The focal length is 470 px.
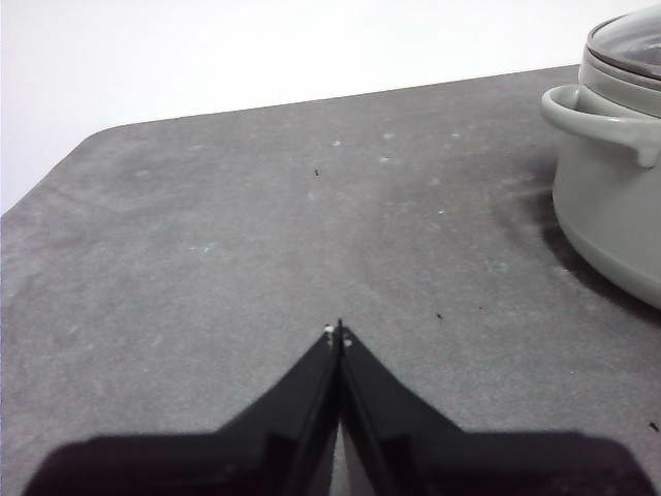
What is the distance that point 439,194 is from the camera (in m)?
0.448

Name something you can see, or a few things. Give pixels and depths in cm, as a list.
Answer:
- pot (614, 196): 26.9 cm

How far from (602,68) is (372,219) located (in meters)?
0.213

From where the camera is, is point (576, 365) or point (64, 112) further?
point (64, 112)

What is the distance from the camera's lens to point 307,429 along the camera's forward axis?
3.20 inches

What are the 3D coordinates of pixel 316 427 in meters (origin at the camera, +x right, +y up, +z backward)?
(-0.004, -0.035, -0.092)

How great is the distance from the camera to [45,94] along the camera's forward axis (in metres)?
0.723

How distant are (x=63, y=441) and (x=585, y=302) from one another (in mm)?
328

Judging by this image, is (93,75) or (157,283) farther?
(93,75)

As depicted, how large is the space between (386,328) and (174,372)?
0.140 meters

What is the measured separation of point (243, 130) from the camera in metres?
0.667

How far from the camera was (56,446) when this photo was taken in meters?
0.265

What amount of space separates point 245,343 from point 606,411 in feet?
0.699

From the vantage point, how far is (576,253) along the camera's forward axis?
1.146 feet

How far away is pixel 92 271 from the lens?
40.9 centimetres

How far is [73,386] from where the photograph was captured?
300 millimetres

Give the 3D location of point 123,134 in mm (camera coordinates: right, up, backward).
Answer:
(-329, 174, -722)

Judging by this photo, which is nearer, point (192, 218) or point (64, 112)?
point (192, 218)
